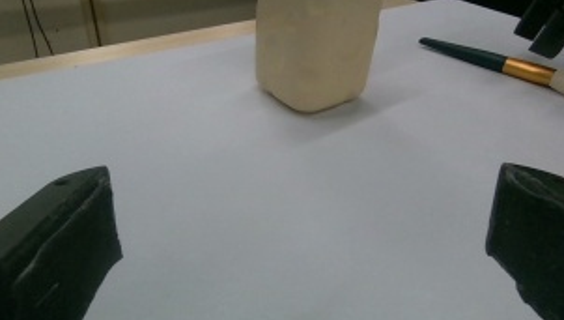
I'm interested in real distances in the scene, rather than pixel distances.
[INFO] dist the spot at pixel <297, 246> to the spot at pixel <297, 167>: 0.072 meters.
[INFO] est. distance the spot at pixel <127, 212> to the cup at <320, 34>: 0.180 meters.
[INFO] nearer the camera, the spot at pixel <127, 212> or the cup at <320, 34>: The spot at pixel <127, 212>.
[INFO] est. distance the spot at pixel <404, 186> to the spot at pixel <449, 302>: 0.089 meters.
[INFO] estimated depth of the spot at pixel <297, 167>: 0.284 meters.
[INFO] depth reading for the spot at pixel <84, 12>: 1.314 meters.
[INFO] the spot at pixel <449, 302> camera depth: 0.205 meters.
